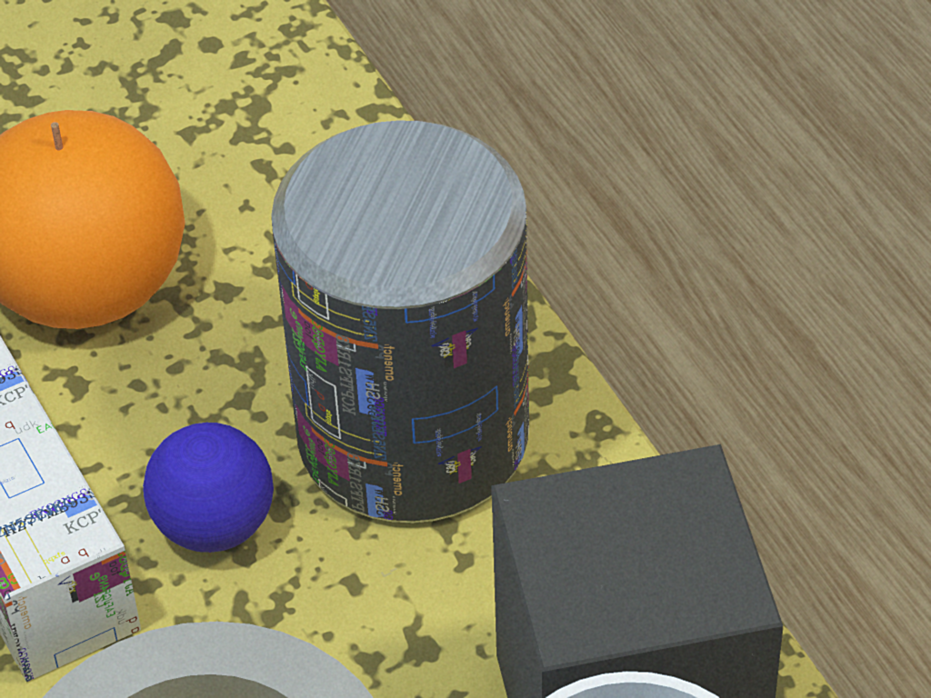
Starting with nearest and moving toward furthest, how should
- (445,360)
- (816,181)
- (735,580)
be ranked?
(735,580) < (445,360) < (816,181)

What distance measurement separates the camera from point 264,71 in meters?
0.983

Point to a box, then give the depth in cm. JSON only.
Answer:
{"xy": [632, 578], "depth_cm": 73.0}

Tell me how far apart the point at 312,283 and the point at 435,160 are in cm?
5.6

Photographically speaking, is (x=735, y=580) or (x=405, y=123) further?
(x=405, y=123)

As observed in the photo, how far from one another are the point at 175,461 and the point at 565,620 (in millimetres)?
155

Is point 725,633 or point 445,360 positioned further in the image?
point 445,360

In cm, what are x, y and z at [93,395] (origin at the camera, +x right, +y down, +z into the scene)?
(-12.1, 1.5, 88.7)

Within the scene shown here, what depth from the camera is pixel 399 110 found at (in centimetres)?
96.8

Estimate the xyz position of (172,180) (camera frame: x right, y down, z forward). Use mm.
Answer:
(-95, -55, 885)

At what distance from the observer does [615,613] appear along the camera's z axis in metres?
0.723

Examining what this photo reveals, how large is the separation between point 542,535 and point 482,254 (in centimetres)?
8.6

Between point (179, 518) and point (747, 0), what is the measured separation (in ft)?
3.961

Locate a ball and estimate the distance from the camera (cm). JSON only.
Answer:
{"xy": [208, 487], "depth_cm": 81.6}

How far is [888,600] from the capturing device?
1614 millimetres

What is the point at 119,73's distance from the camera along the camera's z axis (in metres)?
0.984

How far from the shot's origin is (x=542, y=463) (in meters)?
0.864

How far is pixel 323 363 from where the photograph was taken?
79.9 cm

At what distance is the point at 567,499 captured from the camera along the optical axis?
747 millimetres
